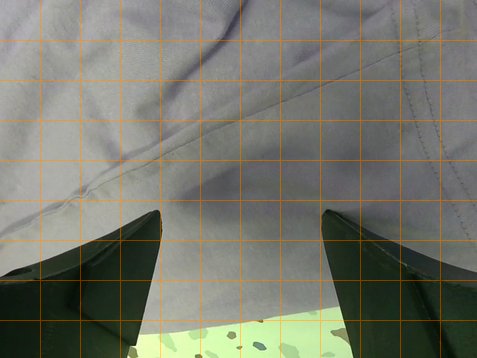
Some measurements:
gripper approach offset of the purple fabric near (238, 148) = 3cm.
